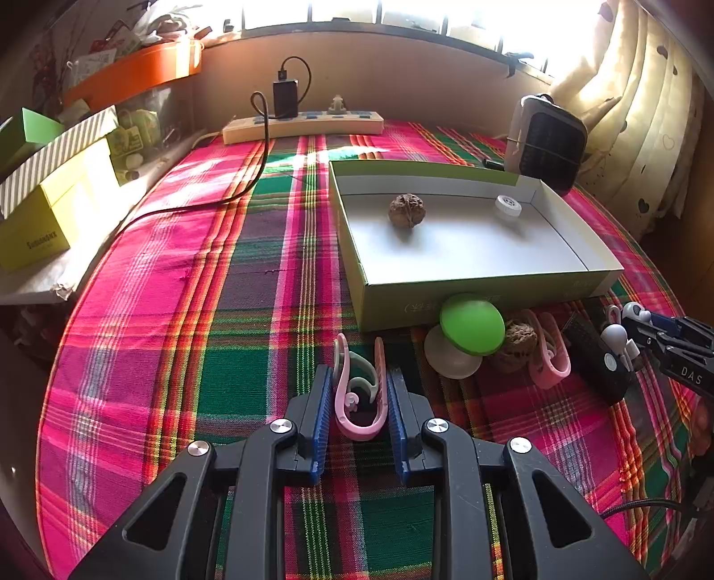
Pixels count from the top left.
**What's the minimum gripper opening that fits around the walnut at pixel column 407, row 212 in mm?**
About 27 mm

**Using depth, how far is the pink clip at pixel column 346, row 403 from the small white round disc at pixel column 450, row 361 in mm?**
About 58 mm

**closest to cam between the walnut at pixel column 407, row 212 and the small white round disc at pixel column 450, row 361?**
The small white round disc

